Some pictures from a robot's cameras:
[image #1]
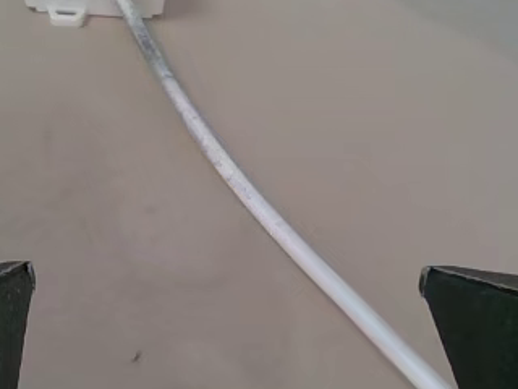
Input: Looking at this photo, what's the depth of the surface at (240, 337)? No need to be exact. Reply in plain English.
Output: Depth: 193 mm.
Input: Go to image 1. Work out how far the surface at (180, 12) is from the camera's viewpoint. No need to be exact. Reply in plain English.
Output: It's about 275 mm away.
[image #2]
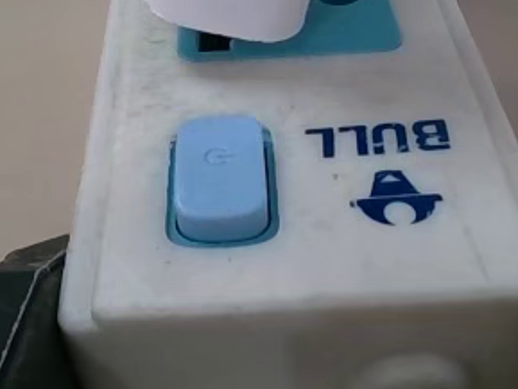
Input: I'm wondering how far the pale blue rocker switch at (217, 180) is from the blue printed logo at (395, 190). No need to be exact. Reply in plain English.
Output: roughly 20 mm
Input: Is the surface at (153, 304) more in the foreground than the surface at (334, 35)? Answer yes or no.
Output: Yes.
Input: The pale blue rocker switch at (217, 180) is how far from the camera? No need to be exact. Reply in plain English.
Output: 79 mm or so.
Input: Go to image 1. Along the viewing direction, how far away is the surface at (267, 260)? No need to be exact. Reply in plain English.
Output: Depth: 213 mm.
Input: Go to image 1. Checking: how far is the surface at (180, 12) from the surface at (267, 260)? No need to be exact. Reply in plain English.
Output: My estimate is 123 mm.
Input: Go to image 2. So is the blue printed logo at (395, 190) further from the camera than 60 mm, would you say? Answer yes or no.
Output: Yes.
